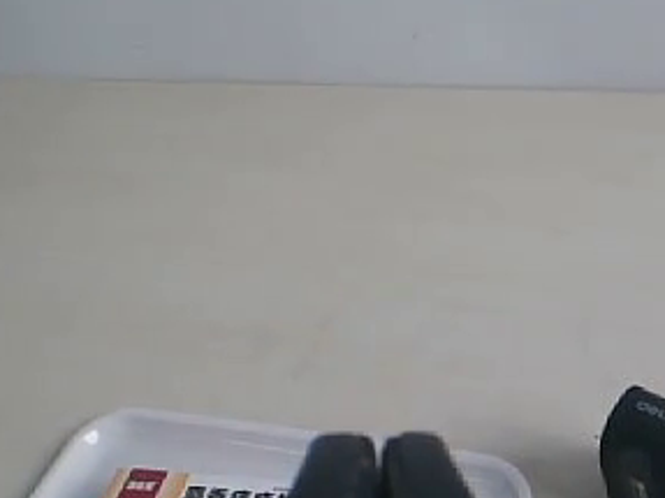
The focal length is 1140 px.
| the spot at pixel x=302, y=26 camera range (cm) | 85 |
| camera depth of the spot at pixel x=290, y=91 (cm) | 89 |
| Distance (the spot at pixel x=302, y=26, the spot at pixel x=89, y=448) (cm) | 37 |
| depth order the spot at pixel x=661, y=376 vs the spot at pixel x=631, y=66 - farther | spot at pixel x=631, y=66 |
